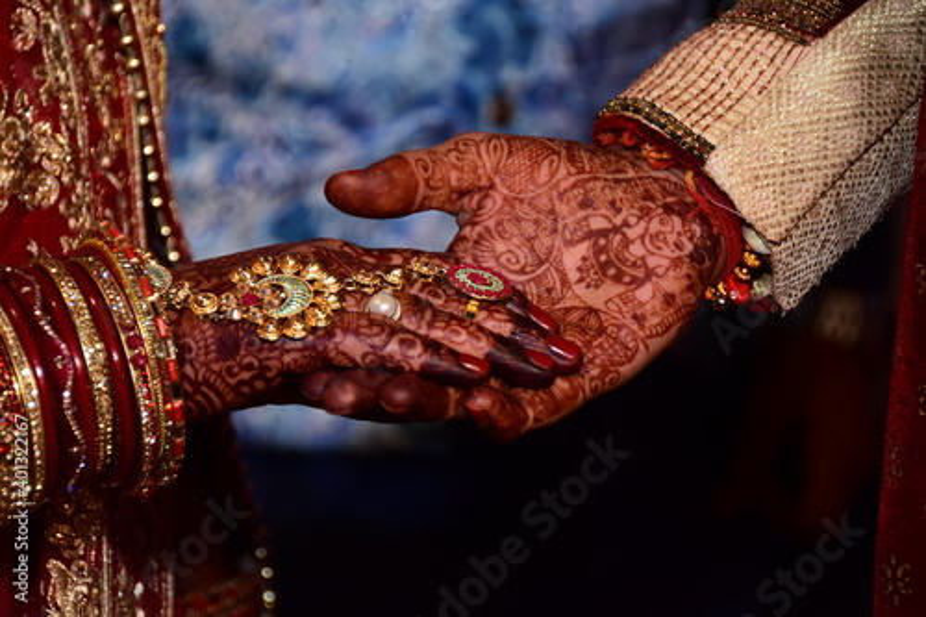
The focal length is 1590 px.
Taking its longest dimension, the gold bangle @ (154,341) measures about 8 cm.
The longest visible dimension of the red bangle @ (115,377) is 6 cm.
